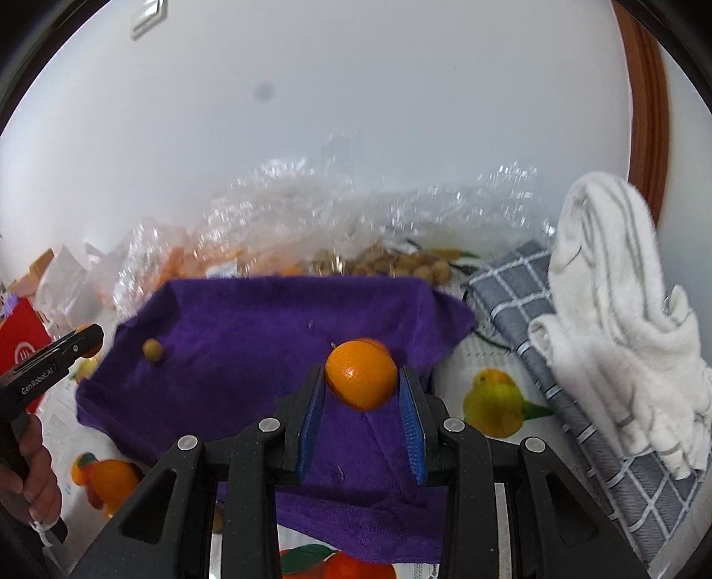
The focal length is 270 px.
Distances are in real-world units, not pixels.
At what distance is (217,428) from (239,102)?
0.387 m

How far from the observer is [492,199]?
21.1 centimetres

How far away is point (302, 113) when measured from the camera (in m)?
0.285

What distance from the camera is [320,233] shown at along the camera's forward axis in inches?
11.16

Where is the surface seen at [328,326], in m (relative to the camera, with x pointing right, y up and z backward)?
(-0.031, -0.022, -0.259)

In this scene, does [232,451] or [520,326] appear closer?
[232,451]

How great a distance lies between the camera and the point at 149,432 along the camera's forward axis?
167 mm

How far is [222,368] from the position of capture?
0.226 metres

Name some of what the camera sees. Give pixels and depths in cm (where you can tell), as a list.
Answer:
- red box [20, 339]
- fruit-printed tablecloth [494, 397]: 18.7 cm
- grey checked cloth [521, 290]: 22.1 cm
- white towel [623, 321]

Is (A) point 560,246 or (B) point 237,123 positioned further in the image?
(B) point 237,123

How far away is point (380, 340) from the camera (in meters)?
0.236

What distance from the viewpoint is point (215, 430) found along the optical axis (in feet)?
0.580

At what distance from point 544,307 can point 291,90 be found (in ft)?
1.246

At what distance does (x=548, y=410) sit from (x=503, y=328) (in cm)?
7.9

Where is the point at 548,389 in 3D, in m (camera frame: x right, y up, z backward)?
(0.133, -0.061, -0.156)

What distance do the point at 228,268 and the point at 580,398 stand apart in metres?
0.376

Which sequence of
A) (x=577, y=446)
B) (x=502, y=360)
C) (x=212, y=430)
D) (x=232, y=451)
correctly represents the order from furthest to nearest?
(x=502, y=360) → (x=212, y=430) → (x=577, y=446) → (x=232, y=451)

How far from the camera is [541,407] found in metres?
0.170
